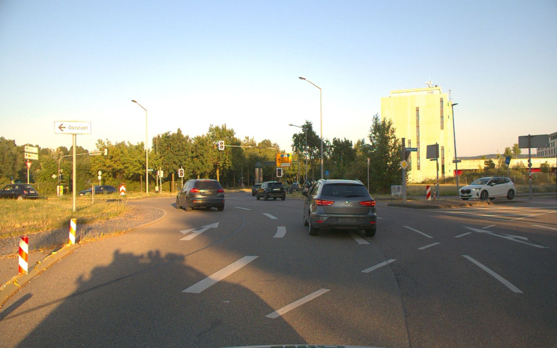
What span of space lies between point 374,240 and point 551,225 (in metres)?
7.54

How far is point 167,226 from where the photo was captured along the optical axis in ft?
47.5

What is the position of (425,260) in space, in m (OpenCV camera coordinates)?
(2.57, 1.54, 8.45)

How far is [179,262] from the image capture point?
8.21m

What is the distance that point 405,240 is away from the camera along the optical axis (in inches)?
441

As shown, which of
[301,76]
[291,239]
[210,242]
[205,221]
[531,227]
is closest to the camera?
[210,242]

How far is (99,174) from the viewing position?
67245 millimetres

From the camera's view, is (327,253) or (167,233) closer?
(327,253)

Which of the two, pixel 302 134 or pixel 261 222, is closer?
pixel 261 222

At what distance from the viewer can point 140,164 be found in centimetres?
7554

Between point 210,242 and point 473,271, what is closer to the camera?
point 473,271

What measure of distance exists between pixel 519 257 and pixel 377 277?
3.40 m

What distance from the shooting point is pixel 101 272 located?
731 cm

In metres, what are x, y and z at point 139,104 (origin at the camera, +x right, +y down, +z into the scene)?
(-16.24, -7.20, 52.84)

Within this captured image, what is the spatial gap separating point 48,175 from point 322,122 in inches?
1843

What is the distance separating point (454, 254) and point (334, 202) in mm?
3059

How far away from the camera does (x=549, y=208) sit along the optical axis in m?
22.9

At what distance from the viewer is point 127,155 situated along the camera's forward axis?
7452 centimetres

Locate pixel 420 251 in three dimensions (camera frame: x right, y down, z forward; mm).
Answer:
(2748, 1531, 9374)

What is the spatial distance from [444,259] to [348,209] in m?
3.00

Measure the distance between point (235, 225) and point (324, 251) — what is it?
5743 millimetres

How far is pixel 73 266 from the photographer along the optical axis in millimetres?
7649

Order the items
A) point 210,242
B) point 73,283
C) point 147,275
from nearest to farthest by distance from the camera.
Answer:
1. point 73,283
2. point 147,275
3. point 210,242
